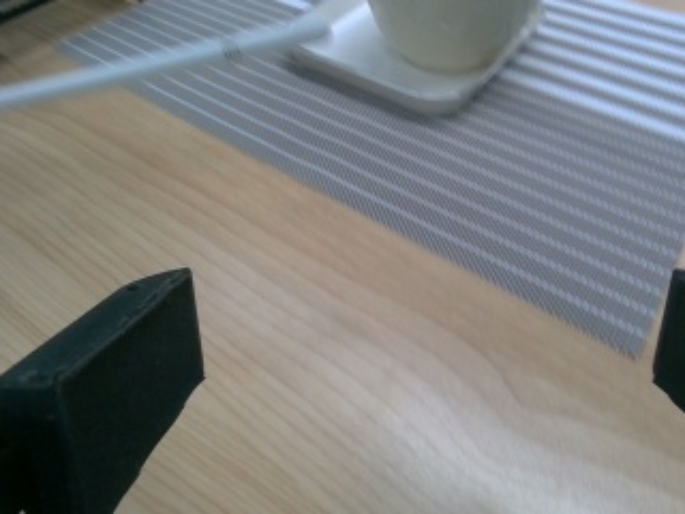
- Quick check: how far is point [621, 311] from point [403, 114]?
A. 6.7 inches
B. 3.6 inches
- A. 6.7 inches
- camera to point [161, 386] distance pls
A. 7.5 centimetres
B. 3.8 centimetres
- A. 7.5 centimetres
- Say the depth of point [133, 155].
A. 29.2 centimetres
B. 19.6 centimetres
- A. 29.2 centimetres
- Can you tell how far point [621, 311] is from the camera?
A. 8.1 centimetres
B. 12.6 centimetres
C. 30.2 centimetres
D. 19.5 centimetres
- D. 19.5 centimetres
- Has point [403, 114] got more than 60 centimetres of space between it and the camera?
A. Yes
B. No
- B. No
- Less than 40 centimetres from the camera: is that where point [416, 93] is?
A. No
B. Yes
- B. Yes
